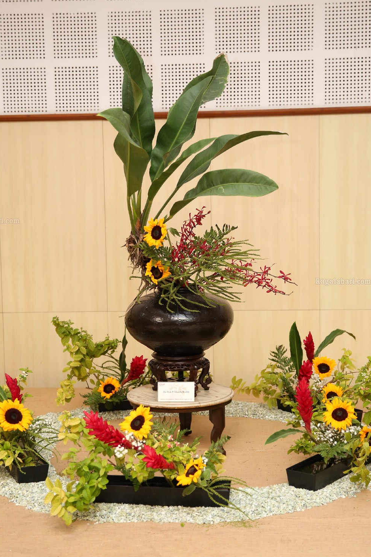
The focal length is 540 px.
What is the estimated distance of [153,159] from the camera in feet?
7.35

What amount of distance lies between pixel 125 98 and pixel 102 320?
5.09 feet

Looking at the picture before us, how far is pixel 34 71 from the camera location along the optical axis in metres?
3.24

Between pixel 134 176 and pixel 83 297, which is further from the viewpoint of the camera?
pixel 83 297

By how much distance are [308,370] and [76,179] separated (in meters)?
1.91

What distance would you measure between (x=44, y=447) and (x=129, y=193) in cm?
102

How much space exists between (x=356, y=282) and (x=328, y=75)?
4.12ft

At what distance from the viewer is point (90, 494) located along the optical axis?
149cm

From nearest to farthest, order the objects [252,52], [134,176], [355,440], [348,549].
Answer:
[348,549]
[355,440]
[134,176]
[252,52]

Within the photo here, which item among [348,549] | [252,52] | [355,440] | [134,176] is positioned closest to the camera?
[348,549]

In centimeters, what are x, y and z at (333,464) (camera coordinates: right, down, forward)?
(49, 61, 179)

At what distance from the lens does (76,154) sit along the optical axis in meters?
3.26

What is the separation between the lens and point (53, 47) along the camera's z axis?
3.22 meters

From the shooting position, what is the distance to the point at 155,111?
3.21 metres

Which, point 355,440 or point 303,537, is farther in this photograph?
point 355,440

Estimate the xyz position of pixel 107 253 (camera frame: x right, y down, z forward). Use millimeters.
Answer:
(-479, -156, 3321)

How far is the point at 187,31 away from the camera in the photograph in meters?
3.19

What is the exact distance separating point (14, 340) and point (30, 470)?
1715 mm

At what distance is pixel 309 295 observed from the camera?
10.8 ft

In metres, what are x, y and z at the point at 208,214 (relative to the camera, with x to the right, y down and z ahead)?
(0.14, -0.39, 3.31)

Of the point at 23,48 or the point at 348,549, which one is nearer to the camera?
the point at 348,549

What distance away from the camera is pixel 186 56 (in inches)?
126

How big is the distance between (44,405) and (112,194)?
4.22ft
